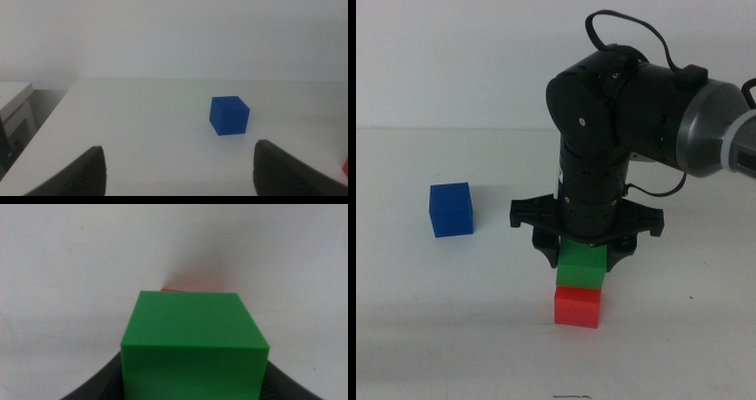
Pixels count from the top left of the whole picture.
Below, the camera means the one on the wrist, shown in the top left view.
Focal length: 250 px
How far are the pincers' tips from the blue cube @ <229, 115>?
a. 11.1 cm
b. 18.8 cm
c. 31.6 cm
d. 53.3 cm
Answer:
c
